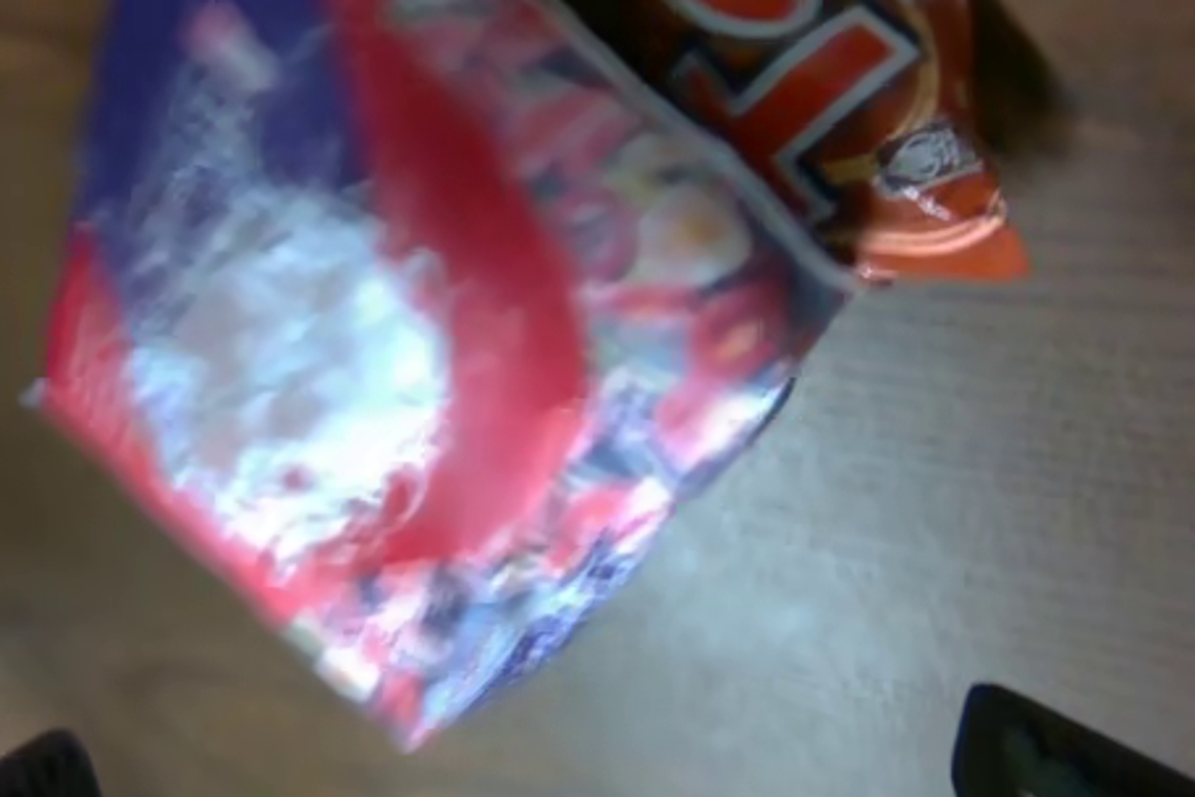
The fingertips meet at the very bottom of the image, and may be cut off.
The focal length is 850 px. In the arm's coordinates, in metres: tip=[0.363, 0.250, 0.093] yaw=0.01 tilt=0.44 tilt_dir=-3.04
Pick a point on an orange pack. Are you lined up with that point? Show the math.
Orange pack: at (818, 79)
Going straight down, the gripper lands at: (619, 587)
Offset right in the picture: about 0.014 m
Offset up in the picture: about 0.069 m
Picture right, in the arm's axes = (cos(yaw), sin(yaw)) = (cos(0.01), sin(0.01)) = (1.000, 0.010)
Picture up, in the arm's axes = (-sin(yaw), cos(yaw)) = (-0.010, 1.000)
Move = offset right * picture right + offset up * picture up = 0.014 * (1.000, 0.010) + 0.069 * (-0.010, 1.000) = (0.013, 0.069) m
Goal = tip + move = (0.363, 0.250) + (0.013, 0.069) = (0.376, 0.319) m
Distance to move = sqrt(0.013^2 + 0.069^2) = 0.070 m
Lined up (within 0.02 m)? 0.070 >= 0.02, so no
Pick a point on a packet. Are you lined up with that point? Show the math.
Packet: at (446, 302)
Going straight down, the gripper lands at: (619, 587)
Offset right in the picture: about -0.026 m
Offset up in the picture: about 0.042 m
Picture right, in the arm's axes = (cos(yaw), sin(yaw)) = (cos(0.01), sin(0.01)) = (1.000, 0.010)
Picture up, in the arm's axes = (-sin(yaw), cos(yaw)) = (-0.010, 1.000)
Move = offset right * picture right + offset up * picture up = -0.026 * (1.000, 0.010) + 0.042 * (-0.010, 1.000) = (-0.026, 0.042) m
Goal = tip + move = (0.363, 0.250) + (-0.026, 0.042) = (0.337, 0.292) m
Distance to move = sqrt((-0.026)^2 + 0.042^2) = 0.049 m
Lined up (within 0.02 m)? 0.049 >= 0.02, so no
